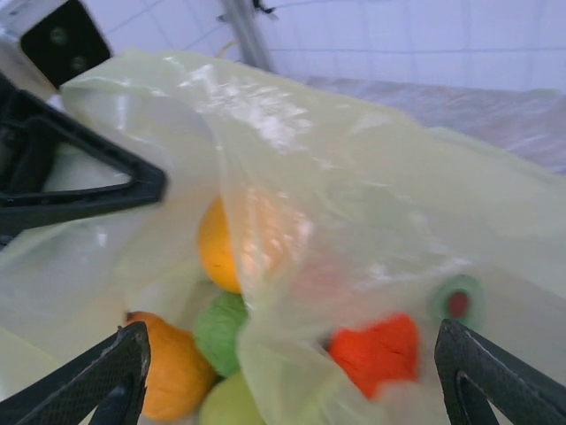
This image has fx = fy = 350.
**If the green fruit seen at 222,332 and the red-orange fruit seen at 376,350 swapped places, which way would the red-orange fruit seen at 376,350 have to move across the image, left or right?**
Left

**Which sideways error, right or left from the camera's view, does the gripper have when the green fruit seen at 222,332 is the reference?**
Right

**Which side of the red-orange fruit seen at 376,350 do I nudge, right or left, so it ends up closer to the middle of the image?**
Right

